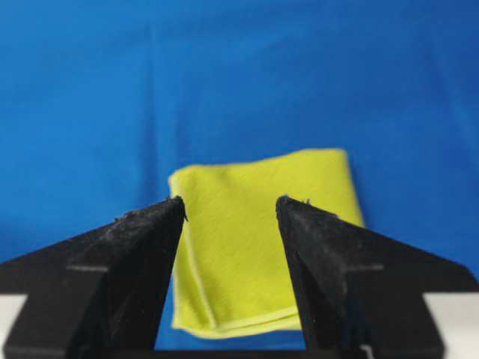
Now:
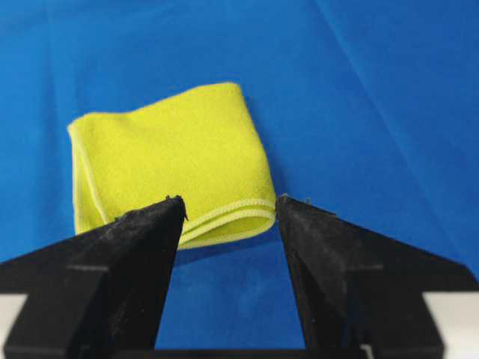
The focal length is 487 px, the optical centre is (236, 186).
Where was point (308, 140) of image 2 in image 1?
[413, 225]
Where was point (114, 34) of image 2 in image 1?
[218, 69]
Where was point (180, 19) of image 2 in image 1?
[287, 59]
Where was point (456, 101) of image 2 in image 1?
out of view
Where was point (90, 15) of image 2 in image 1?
[194, 41]
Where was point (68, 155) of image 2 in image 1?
hidden
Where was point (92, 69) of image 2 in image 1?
[194, 107]
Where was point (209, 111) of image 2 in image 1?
[314, 183]
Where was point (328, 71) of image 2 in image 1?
[440, 144]
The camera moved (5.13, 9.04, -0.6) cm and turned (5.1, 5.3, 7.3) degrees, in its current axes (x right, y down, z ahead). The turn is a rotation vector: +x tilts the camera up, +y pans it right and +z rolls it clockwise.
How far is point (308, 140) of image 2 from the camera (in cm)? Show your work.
In image 1: (413, 225)
Lens distortion: small
Corrected for the turn = (413, 225) rotated by (-5.1, -5.3, -7.3) degrees = (371, 248)
Parallax in y = 248 − 140 = 108 px
Pixels from centre = 248 − 186 = 62 px
Depth = (focal length × move down − pixels from centre × move ahead) ÷ parallax = (487 × 9.04 − 62 × (-0.6)) ÷ 108 = (4402.48 − (-37.2)) ÷ 108 = 4439.68 ÷ 108 = 41.1 cm
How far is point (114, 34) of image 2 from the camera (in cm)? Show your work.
In image 1: (218, 69)
Lens distortion: small
Corrected for the turn = (218, 69) rotated by (-5.1, -5.3, -7.3) degrees = (161, 119)
Parallax in y = 119 − 34 = 85 px
Pixels from centre = 119 − 186 = -67 px
Depth = (focal length × move down − pixels from centre × move ahead) ÷ parallax = (487 × 9.04 − (-67) × (-0.6)) ÷ 85 = (4402.48 − 40.2) ÷ 85 = 4362.28 ÷ 85 = 51.3 cm
